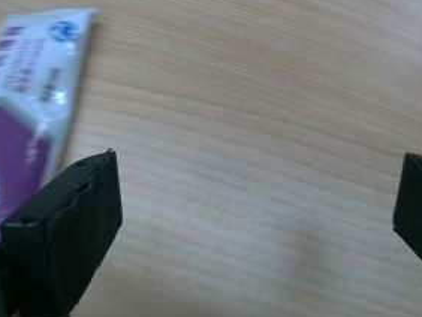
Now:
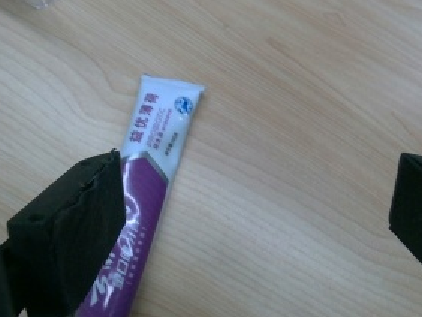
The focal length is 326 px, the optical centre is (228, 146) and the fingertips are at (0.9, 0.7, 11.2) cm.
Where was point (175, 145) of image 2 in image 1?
[60, 88]
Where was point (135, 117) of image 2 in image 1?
out of view
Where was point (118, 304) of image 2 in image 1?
out of view
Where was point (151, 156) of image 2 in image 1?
[13, 103]
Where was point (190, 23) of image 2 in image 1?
out of view
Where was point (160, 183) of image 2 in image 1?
[30, 138]
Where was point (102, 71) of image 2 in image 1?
out of view
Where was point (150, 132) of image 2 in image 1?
[9, 70]
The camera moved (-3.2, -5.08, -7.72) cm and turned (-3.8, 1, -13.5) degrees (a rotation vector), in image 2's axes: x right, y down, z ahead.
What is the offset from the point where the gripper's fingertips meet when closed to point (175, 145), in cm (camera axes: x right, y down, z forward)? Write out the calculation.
In image 1: (60, 88)
Lens distortion: small
With the camera's turn undone = (60, 88) rotated by (3.8, -1, 13.5) degrees = (71, 25)
Disparity in y = 25 − 145 = -120 px
Pixels from centre = 25 − 146 = -121 px
Depth = (focal length × move down − pixels from centre × move ahead) ÷ disparity = (326 × (-5.08) − (-121) × (-7.72)) ÷ (-120) = (-1656.08 − 934.12) ÷ (-120) = -2590.2 ÷ (-120) = 21.6 cm
Right of the camera = (x − centre x) × depth ÷ focal length = (175 − 228) × 21.6 ÷ 326 = -3.5 cm
Down from the camera = (y − centre y) × depth ÷ focal length = (145 − 146) × 21.6 ÷ 326 = -0.1 cm
Offset = (right, down, depth) − fingertips = (-3.5, -0.1, 21.6) − (0.9, 0.7, 11.2) = (-4.4, -0.8, 10.4) cm
Would the fingertips close on that exact spot? no
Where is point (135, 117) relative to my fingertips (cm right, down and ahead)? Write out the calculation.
In image 1: out of view, so can't triangulate
Depth ≈ 20.9 cm
Right of the camera = (x − centre x) × depth ÷ focal length = (135 − 228) × 20.9 ÷ 326 = -6.0 cm
Down from the camera = (y − centre y) × depth ÷ focal length = (117 − 146) × 20.9 ÷ 326 = -1.9 cm
Offset = (right, down, depth) − fingertips = (-6.0, -1.9, 20.9) − (0.9, 0.7, 11.2) = (-6.9, -2.6, 9.7) cm
Would the fingertips close on that exact spot? no
